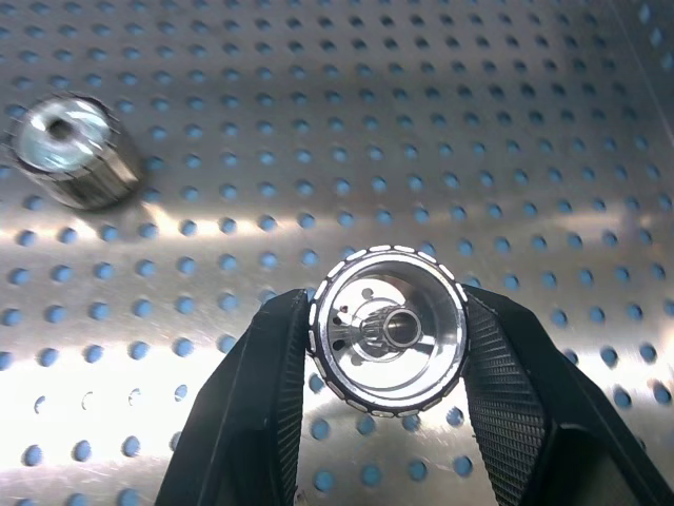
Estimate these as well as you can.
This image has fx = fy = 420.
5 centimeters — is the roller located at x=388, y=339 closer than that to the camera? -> No
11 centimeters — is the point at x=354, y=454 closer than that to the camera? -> No
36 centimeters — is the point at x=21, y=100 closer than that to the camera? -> Yes
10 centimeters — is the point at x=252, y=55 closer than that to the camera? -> No
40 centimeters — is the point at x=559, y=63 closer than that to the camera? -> Yes
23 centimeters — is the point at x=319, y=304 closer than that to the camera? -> Yes
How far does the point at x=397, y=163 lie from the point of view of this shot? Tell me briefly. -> Maybe 20.1 centimeters.
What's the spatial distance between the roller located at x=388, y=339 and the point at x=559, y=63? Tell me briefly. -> They're about 22.3 centimeters apart.
